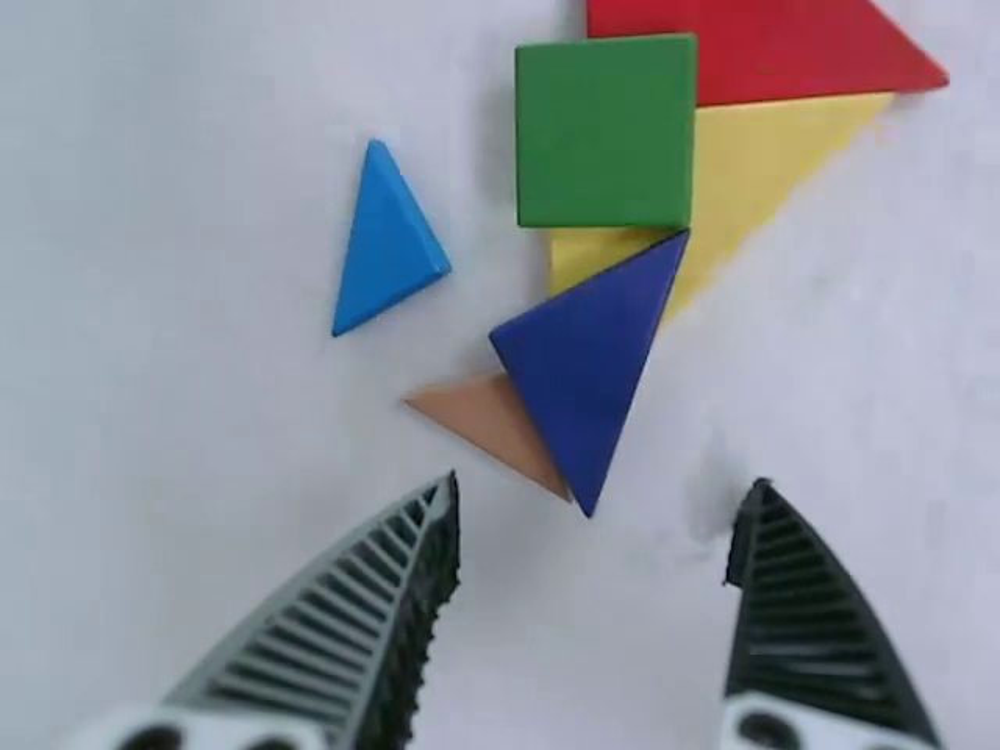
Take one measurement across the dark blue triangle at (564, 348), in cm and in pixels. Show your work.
Real size ≈ 3.3 cm
Opposite edges: (499, 326), (641, 375)
Size in pixels = √((641 − 499)² + (375 − 326)²) = 150 px
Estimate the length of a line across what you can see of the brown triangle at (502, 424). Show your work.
Real size ≈ 1.6 cm
Opposite edges: (486, 452), (519, 397)
Size in pixels = √((519 − 486)² + (452 − 397)²) = 64 px
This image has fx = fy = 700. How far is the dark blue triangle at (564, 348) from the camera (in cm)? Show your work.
Depth = focal length × real size / size in pixels = 700 × 3.3 / 150 = 15.4 cm
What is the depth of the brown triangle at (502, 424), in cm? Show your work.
Depth = focal length × real size / size in pixels = 700 × 1.6 / 64 = 17.5 cm
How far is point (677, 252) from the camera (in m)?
0.14
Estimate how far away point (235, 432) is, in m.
0.20
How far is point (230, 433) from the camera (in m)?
0.20
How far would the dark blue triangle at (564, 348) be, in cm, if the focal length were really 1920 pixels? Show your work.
Depth = focal length × real size / size in pixels = 1920 × 3.3 / 150 = 42.2 cm
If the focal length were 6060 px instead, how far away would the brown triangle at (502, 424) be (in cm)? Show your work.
Depth = focal length × real size / size in pixels = 6060 × 1.6 / 64 = 151.5 cm
